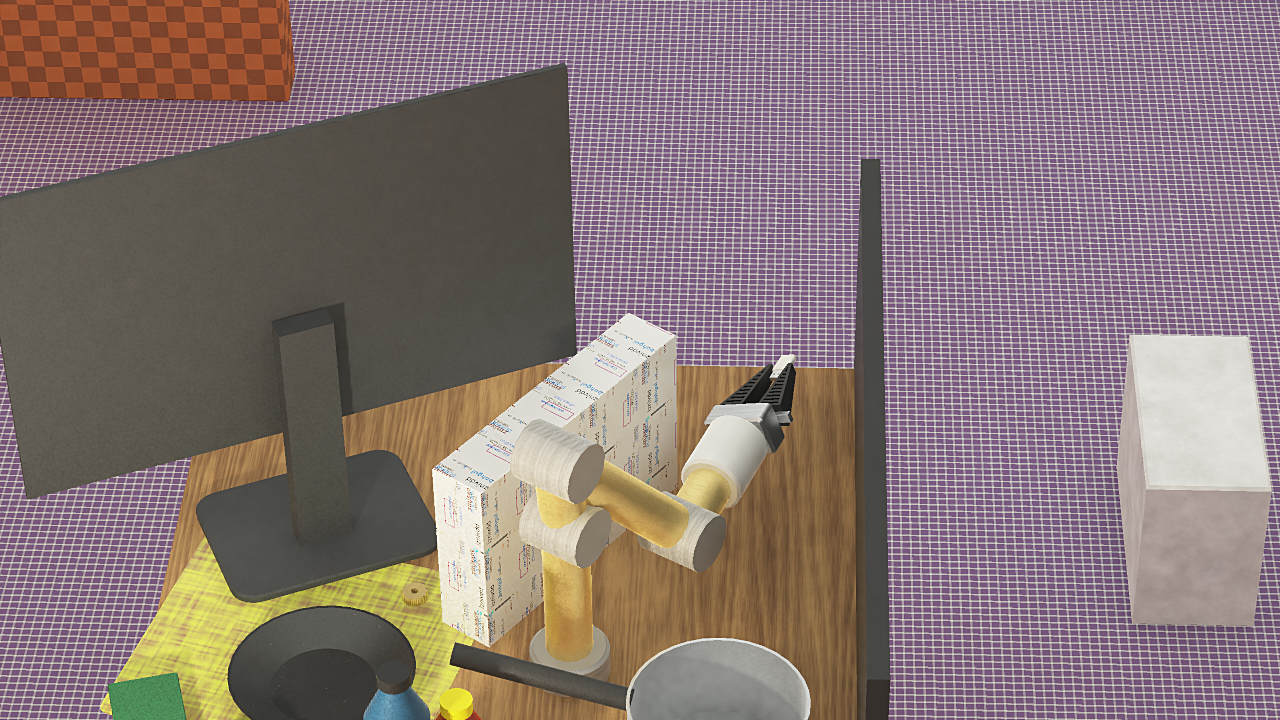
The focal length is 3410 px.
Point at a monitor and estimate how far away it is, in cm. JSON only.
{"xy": [291, 311], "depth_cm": 328.7}
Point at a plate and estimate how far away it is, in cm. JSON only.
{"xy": [315, 664], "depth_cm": 331.1}
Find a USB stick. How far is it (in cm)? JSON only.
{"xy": [782, 365], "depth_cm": 346.7}
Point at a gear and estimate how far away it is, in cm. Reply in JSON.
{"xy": [414, 594], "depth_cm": 337.8}
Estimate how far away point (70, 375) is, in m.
3.230
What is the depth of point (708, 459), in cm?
332.1
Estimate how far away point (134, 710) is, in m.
3.232
